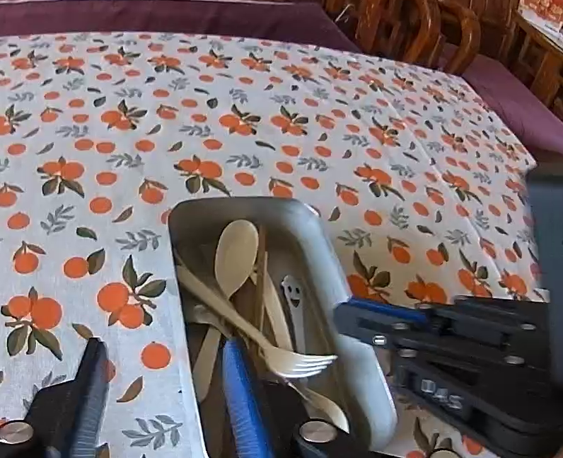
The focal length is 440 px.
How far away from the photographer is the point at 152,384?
0.896ft

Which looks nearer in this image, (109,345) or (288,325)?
(109,345)

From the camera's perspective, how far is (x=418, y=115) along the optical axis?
66.2 centimetres

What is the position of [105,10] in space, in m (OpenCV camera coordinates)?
(-0.428, -0.583, 0.969)

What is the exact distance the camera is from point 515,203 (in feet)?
1.885

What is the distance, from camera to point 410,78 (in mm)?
769

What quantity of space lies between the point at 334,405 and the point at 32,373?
0.686ft

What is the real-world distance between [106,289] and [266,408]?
25.4 cm

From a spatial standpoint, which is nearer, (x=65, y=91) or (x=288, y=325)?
(x=288, y=325)

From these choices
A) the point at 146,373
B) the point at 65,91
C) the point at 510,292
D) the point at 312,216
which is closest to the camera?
the point at 146,373

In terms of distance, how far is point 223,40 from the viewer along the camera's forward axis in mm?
682

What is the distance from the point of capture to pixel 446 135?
0.644m

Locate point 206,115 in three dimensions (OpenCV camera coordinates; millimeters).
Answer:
(-86, -138, 509)

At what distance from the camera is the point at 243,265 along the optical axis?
1.121 feet

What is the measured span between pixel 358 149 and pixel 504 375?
16.13 inches

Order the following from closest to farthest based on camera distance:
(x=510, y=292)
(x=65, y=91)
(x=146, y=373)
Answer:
(x=146, y=373) < (x=510, y=292) < (x=65, y=91)

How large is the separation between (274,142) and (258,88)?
0.423ft

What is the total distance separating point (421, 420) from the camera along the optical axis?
311 millimetres

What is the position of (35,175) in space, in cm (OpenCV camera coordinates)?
(-23.7, -5.4, 37.2)

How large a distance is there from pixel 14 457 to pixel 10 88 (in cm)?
55.2

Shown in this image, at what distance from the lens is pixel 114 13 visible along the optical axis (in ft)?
3.168

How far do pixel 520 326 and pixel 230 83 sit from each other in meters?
0.494

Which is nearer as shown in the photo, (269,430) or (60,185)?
(269,430)
